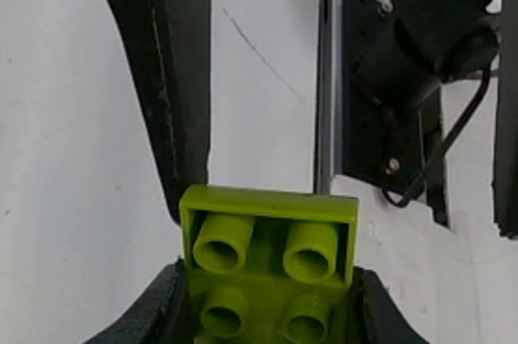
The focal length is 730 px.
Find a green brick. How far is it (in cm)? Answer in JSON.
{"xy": [271, 255], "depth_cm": 13.4}
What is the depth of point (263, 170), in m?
0.515
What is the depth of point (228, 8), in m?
0.576
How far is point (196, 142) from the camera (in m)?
0.144
